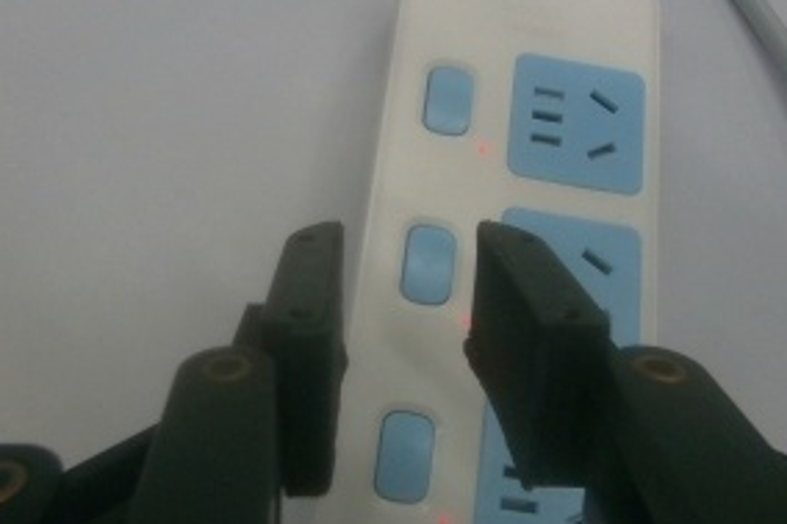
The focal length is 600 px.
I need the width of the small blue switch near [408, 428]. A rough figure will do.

A gripper closing on the small blue switch near [408, 428] needs an opening of about 0.01 m.

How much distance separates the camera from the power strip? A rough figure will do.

The power strip sits 0.15 m from the camera.

